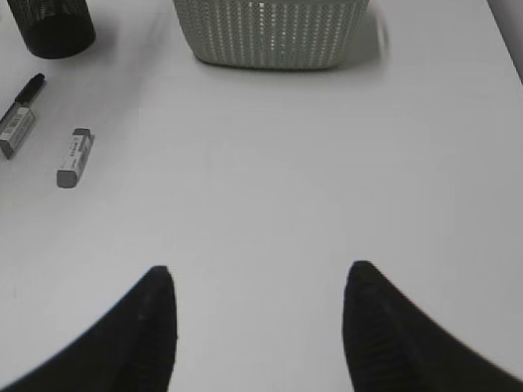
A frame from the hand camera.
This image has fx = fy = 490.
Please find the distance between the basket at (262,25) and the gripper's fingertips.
Approx. 38.8 cm.
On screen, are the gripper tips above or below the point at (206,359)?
Above.
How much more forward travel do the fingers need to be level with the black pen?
Approx. 37.8 cm.
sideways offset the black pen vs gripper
22.0 cm left.
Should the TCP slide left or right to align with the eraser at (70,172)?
Left.
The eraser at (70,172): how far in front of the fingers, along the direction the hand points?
Approx. 28.1 cm.
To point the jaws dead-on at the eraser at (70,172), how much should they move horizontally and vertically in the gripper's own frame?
15.3 cm left, 7.1 cm down.
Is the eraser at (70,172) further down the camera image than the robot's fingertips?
No.
